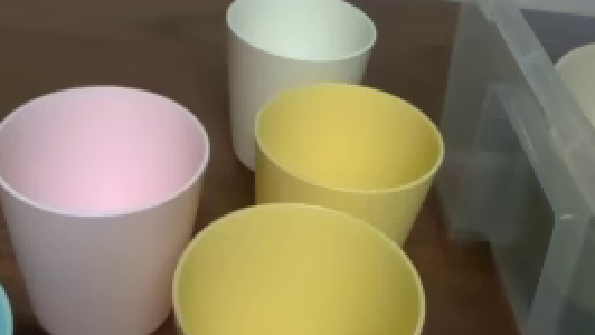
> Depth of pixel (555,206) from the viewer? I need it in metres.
0.222 m
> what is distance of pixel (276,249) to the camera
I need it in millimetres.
253 mm
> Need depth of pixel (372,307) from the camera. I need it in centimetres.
24.9 cm
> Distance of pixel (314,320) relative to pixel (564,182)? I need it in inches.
4.1 in
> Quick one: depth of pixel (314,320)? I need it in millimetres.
268 mm
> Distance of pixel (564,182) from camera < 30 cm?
yes
